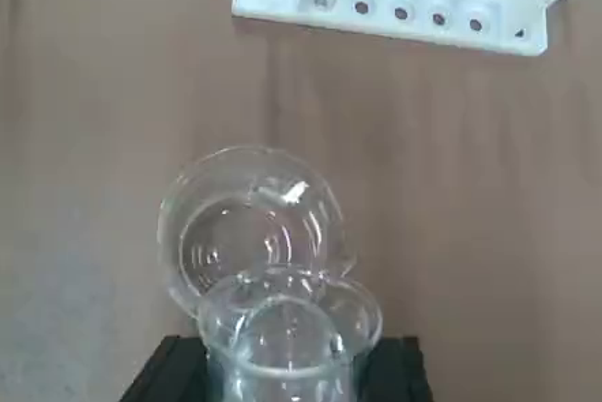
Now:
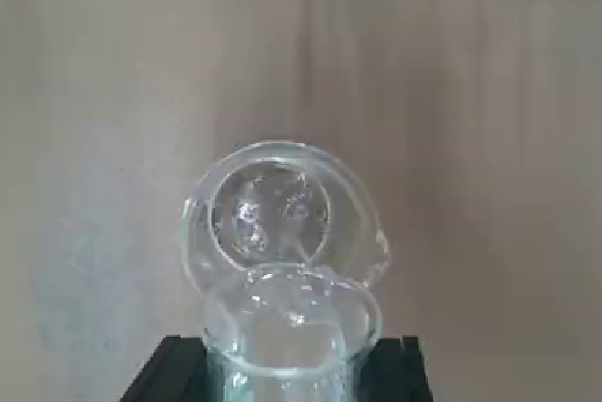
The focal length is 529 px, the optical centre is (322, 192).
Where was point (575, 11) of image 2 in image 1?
[505, 75]
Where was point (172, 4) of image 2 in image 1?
[152, 62]
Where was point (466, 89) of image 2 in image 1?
[417, 138]
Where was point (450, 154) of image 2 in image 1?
[407, 196]
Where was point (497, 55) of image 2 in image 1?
[442, 109]
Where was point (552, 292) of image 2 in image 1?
[514, 327]
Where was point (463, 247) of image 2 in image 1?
[426, 283]
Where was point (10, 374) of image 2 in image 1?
out of view
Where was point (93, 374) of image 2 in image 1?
out of view
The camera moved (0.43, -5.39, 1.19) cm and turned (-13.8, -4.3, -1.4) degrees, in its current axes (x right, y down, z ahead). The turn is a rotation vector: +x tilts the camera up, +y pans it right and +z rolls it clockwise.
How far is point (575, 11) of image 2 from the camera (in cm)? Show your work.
Match in image 1: (505, 75)
Lens distortion: small
Without the rotation = (505, 75) rotated by (13.8, 4.3, 1.4) degrees = (575, -70)
Shift in y = -70 - 11 = -81 px
Pixels from centre = -70 - 192 = -262 px
Depth = (focal length * move down - pixels from centre * move ahead) / shift = (529 * (-5.39) - (-262) * 1.19) / (-81) = (-2851.31 - (-311.78)) / (-81) = -2539.53 / (-81) = 31.4 cm
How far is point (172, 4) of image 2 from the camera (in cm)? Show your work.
Match in image 1: (152, 62)
Lens distortion: small
Without the rotation = (152, 62) rotated by (13.8, 4.3, 1.4) degrees = (186, -84)
Shift in y = -84 - 4 = -88 px
Pixels from centre = -84 - 192 = -276 px
Depth = (focal length * move down - pixels from centre * move ahead) / shift = (529 * (-5.39) - (-276) * 1.19) / (-88) = (-2851.31 - (-328.44)) / (-88) = -2522.87 / (-88) = 28.7 cm
